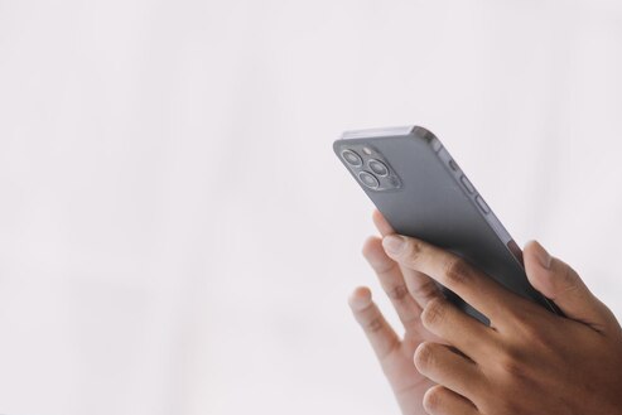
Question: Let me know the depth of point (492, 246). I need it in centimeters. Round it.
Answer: 69

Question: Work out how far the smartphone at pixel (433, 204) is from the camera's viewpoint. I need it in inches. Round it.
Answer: 28

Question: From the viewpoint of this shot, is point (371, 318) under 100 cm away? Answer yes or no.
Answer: yes

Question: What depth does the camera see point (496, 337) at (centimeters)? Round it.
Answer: 67

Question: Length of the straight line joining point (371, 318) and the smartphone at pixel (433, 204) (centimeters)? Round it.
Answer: 14

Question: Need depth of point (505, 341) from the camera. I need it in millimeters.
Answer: 666

